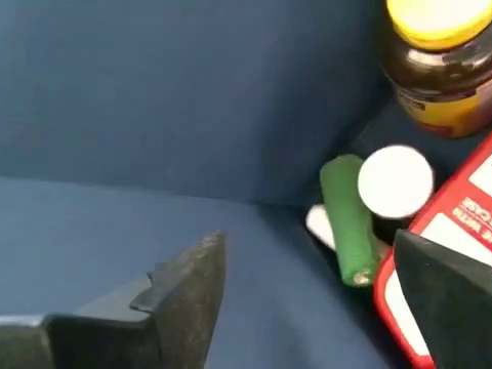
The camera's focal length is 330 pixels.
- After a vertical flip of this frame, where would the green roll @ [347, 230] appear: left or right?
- Right
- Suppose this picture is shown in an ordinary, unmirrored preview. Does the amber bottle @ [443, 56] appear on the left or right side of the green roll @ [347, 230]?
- Right
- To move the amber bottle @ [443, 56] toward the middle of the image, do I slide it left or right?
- Left
